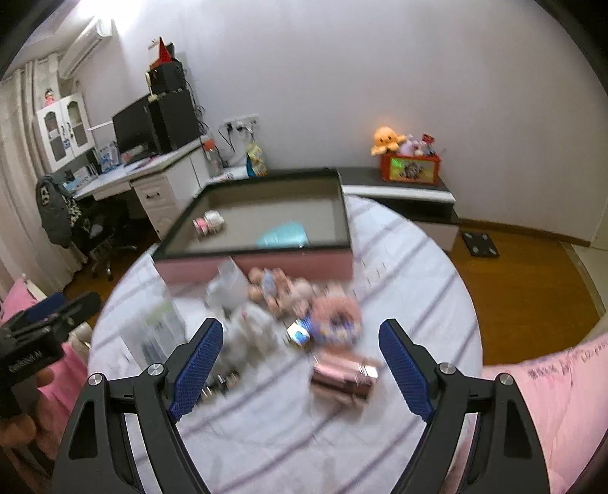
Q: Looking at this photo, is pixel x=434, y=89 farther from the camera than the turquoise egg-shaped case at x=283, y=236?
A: yes
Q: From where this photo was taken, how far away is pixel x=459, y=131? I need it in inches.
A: The depth is 40.3 inches.
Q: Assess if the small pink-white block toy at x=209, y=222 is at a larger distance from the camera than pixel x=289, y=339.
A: yes
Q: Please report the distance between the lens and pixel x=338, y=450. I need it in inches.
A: That's 5.8 inches.
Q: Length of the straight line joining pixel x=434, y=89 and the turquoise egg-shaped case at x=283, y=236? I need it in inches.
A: 54.2 inches or so.
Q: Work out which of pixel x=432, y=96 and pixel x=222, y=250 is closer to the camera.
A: Should be pixel x=222, y=250.
